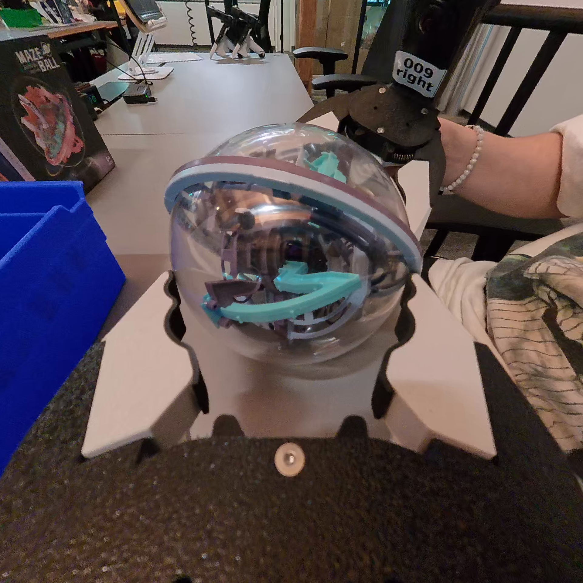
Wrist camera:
> Calculate the distance from the maze ball seen at <290, 252> to the blue bin seen at <47, 268>. Use mm. Format: JSON
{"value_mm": 174}
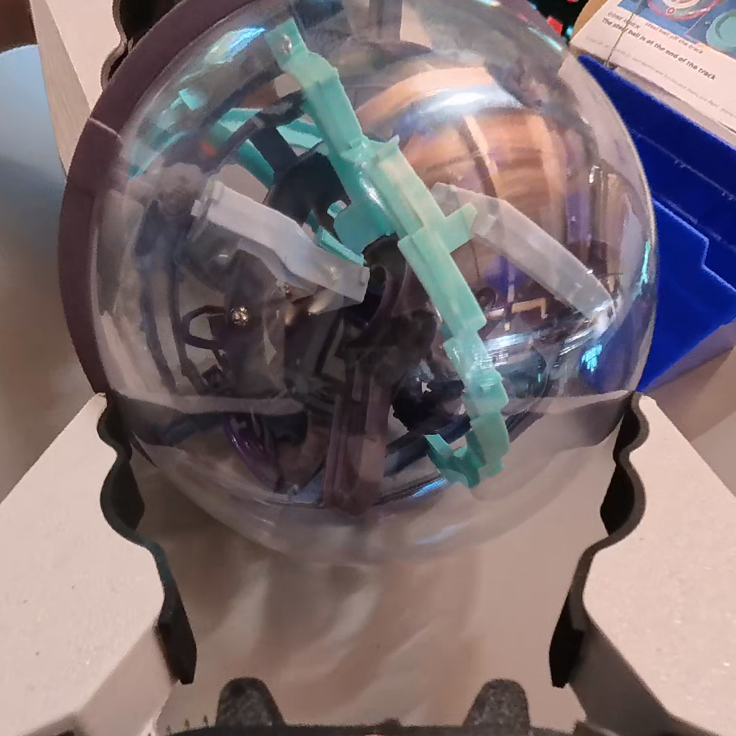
> Calculate the distance from the small steel ball seen at <238, 316> to the surface at <646, 93>. Use mm. Format: JSON
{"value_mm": 462}
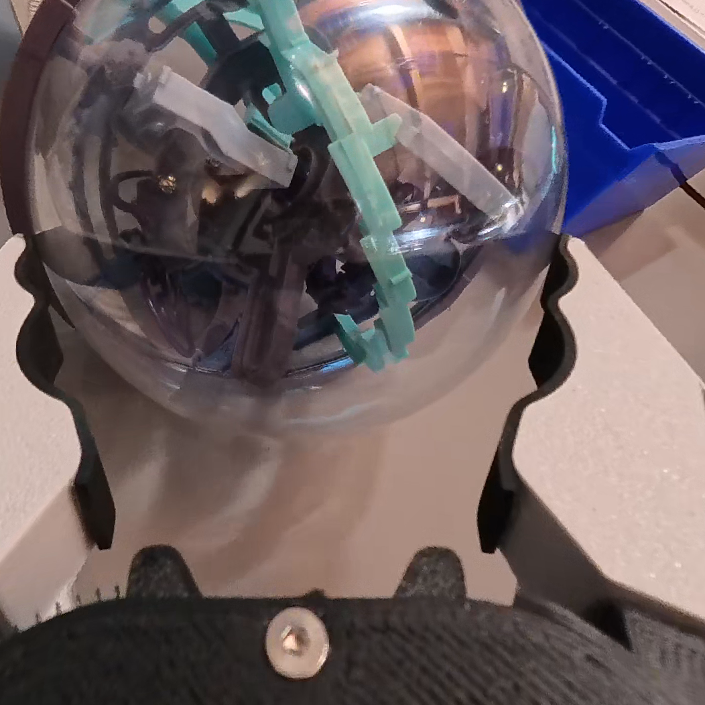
> Calculate the distance from the blue bin seen at <628, 97> to the small shiny bead seen at <167, 180>. Use mm. Format: JSON
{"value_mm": 452}
